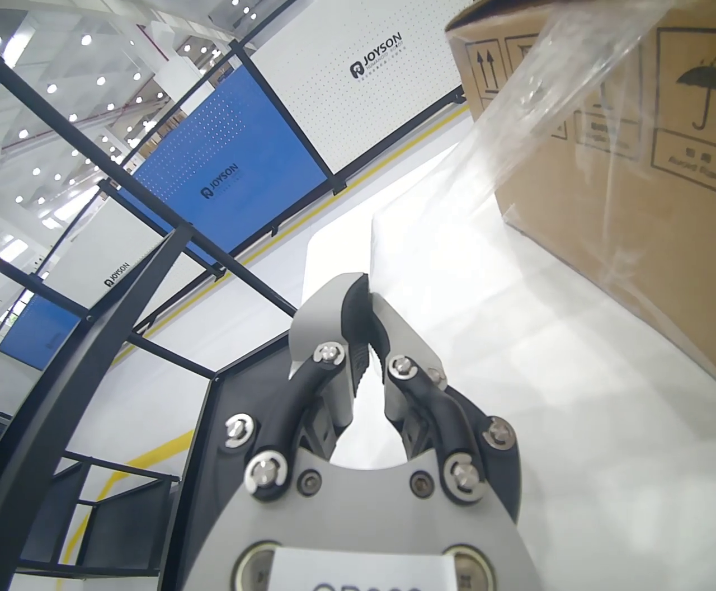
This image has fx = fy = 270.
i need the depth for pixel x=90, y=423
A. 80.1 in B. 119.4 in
A
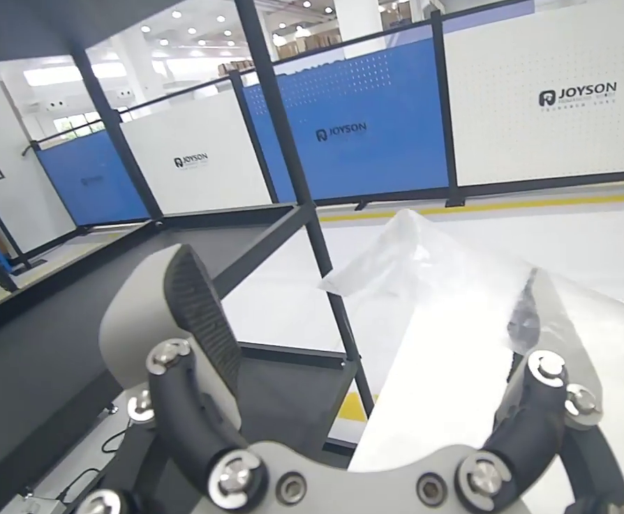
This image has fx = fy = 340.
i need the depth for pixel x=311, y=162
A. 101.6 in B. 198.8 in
A
